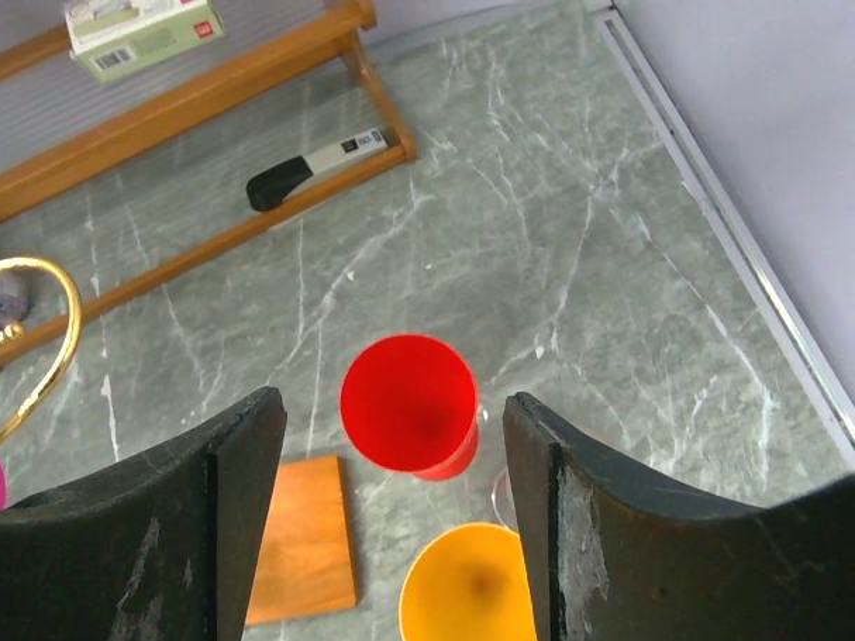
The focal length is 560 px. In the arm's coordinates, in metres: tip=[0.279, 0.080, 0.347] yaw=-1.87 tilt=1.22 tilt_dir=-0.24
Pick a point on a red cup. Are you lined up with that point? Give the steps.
Red cup: pixel (406, 383)
Spot straight below the gripper: (469, 485)
Error right in the picture ~ -0.034 m
Error up in the picture ~ 0.057 m
Picture right, in the arm's axes = (cos(yaw), sin(yaw)) = (cos(-1.87), sin(-1.87)) = (-0.295, -0.956)
Picture up, in the arm's axes = (-sin(yaw), cos(yaw)) = (0.956, -0.295)
Move = error right * picture right + error up * picture up = -0.034 * (-0.295, -0.956) + 0.057 * (0.956, -0.295) = (0.065, 0.016) m
New position = tip + move = (0.279, 0.080) + (0.065, 0.016) = (0.344, 0.096) m
Length of the move = sqrt(0.065**2 + 0.016**2) = 0.067 m
Lined up (within 0.02 m)? 0.067 >= 0.02, so no
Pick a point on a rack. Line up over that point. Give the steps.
Rack: pixel (327, 38)
Spot straight below the gripper: (469, 485)
Error right in the picture ~ -0.097 m
Error up in the picture ~ 0.339 m
Picture right, in the arm's axes = (cos(yaw), sin(yaw)) = (cos(-1.87), sin(-1.87)) = (-0.295, -0.956)
Picture up, in the arm's axes = (-sin(yaw), cos(yaw)) = (0.956, -0.295)
Move = error right * picture right + error up * picture up = -0.097 * (-0.295, -0.956) + 0.339 * (0.956, -0.295) = (0.353, -0.007) m
New position = tip + move = (0.279, 0.080) + (0.353, -0.007) = (0.632, 0.073) m
Length of the move = sqrt(0.353**2 + (-0.007)**2) = 0.353 m
Already lined up (within 0.02 m)? 0.353 >= 0.02, so no
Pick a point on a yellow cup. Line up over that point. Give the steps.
Yellow cup: pixel (465, 609)
Spot straight below the gripper: (469, 485)
Error right in the picture ~ 0.000 m
Error up in the picture ~ -0.083 m
Picture right, in the arm's axes = (cos(yaw), sin(yaw)) = (cos(-1.87), sin(-1.87)) = (-0.295, -0.956)
Picture up, in the arm's axes = (-sin(yaw), cos(yaw)) = (0.956, -0.295)
Move = error right * picture right + error up * picture up = 0.000 * (-0.295, -0.956) + (-0.083) * (0.956, -0.295) = (-0.079, 0.024) m
New position = tip + move = (0.279, 0.080) + (-0.079, 0.024) = (0.200, 0.104) m
Length of the move = sqrt((-0.079)**2 + 0.024**2) = 0.083 m
Already lined up (within 0.02 m)? 0.083 >= 0.02, so no
